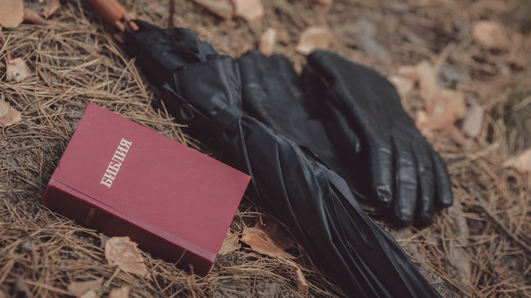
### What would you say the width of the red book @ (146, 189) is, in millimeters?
Approx. 101 millimeters

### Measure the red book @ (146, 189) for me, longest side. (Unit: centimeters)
Approx. 17.0 centimeters

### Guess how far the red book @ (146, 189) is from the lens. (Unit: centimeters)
Approx. 57.8 centimeters

